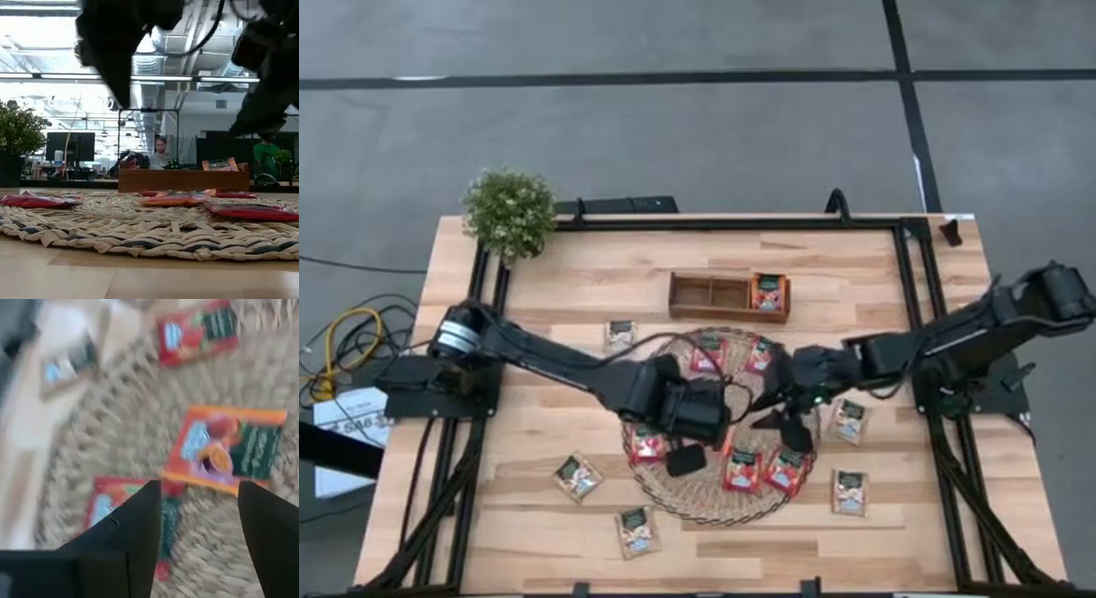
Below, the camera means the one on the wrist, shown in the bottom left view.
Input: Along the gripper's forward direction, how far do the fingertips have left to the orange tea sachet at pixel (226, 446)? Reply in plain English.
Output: The remaining forward travel before the fingers are even with the orange tea sachet at pixel (226, 446) is 8.9 cm.
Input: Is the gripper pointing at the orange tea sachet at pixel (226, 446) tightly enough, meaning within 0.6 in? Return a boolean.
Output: False
